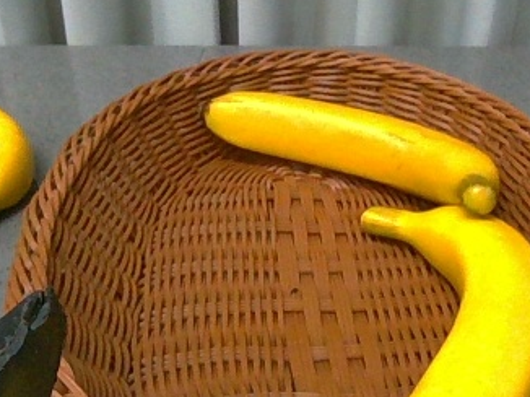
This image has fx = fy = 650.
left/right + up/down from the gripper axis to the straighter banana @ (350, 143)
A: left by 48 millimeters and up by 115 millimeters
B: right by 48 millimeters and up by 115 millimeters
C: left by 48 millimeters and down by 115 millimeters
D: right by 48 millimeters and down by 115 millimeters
D
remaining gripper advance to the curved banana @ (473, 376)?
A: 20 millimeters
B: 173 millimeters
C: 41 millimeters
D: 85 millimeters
D
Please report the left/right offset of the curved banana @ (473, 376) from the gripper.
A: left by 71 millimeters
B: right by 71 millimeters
B
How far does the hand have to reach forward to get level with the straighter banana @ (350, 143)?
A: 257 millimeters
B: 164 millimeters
A
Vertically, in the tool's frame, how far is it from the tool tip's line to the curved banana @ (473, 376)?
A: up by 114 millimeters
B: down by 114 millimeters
B
